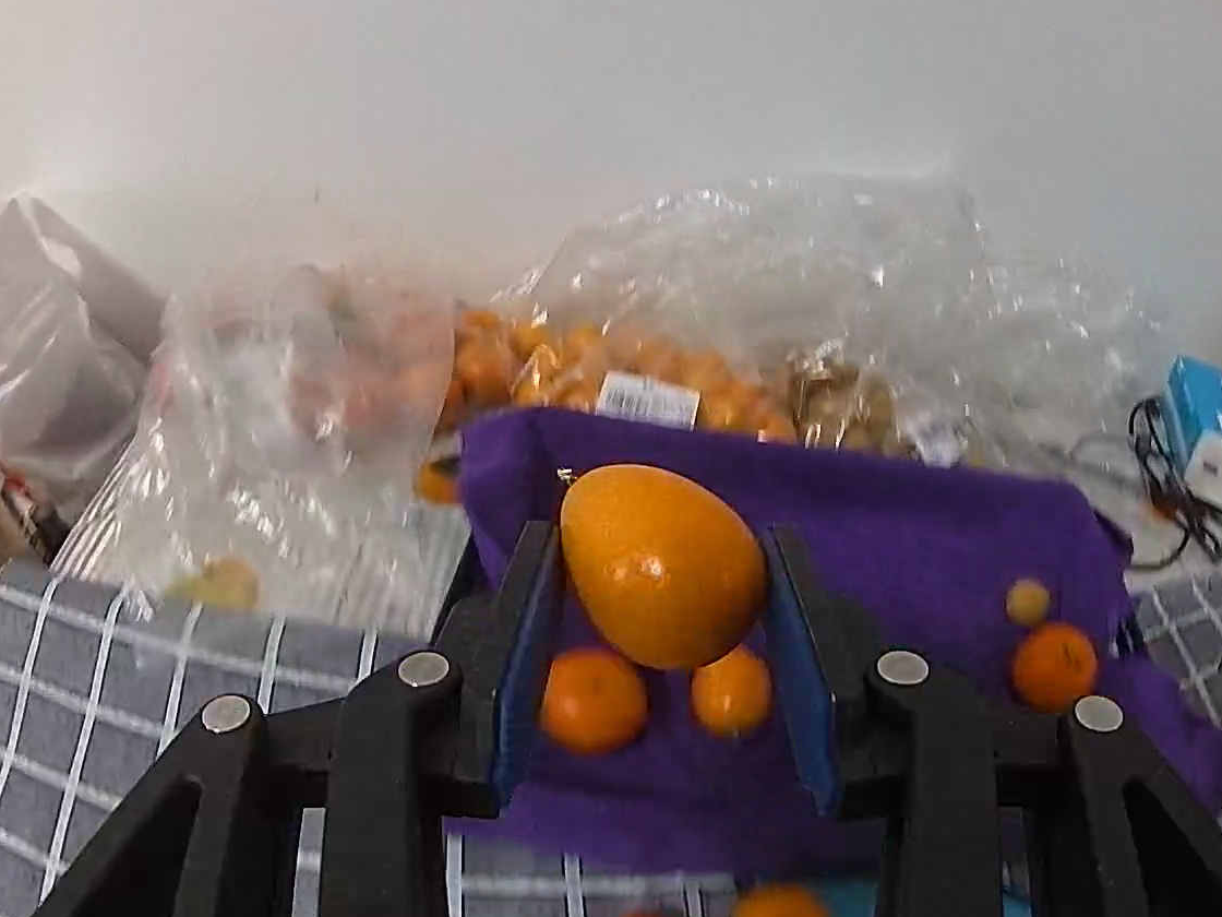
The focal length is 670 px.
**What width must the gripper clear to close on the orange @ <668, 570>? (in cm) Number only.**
3.0

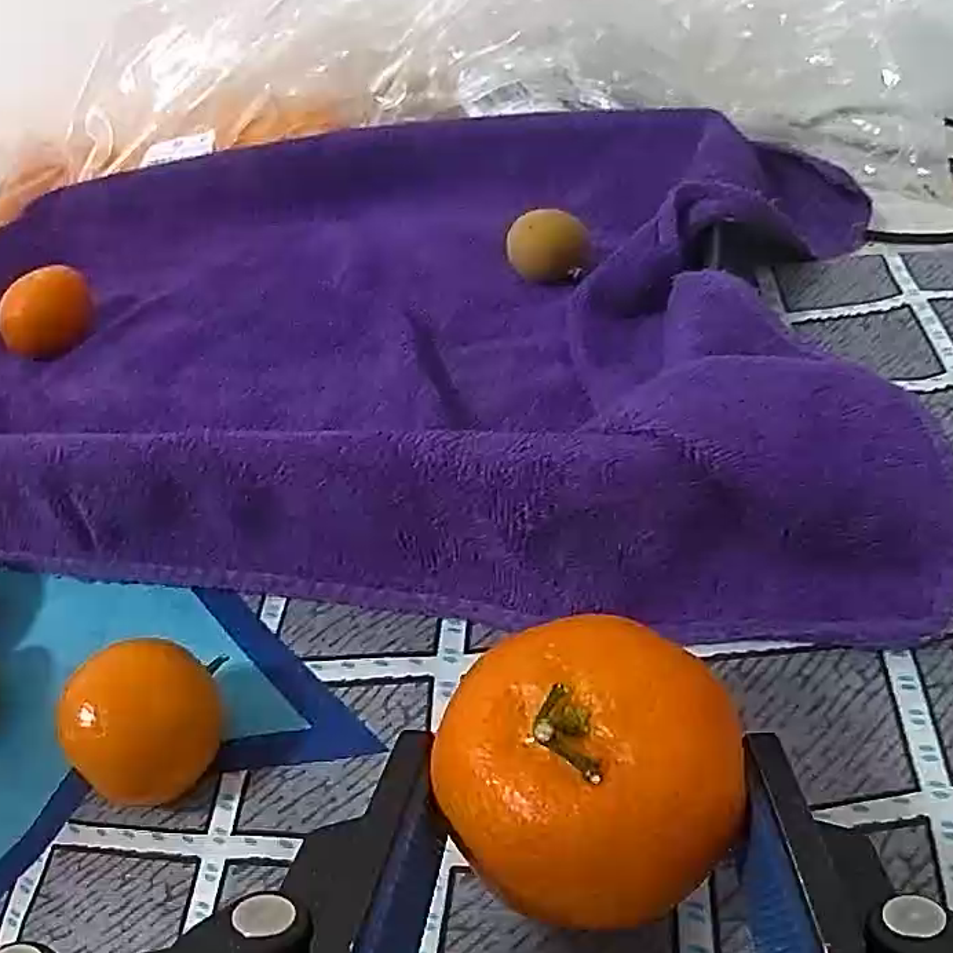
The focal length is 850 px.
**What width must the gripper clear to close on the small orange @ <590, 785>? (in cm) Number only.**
3.7

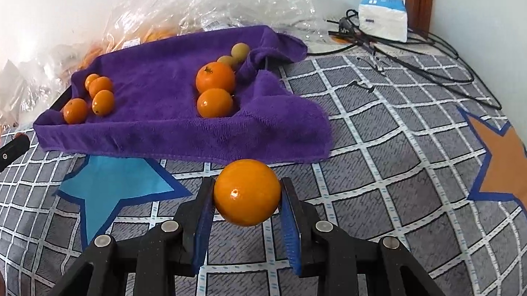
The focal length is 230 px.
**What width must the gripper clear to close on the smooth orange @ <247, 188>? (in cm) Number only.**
3.2

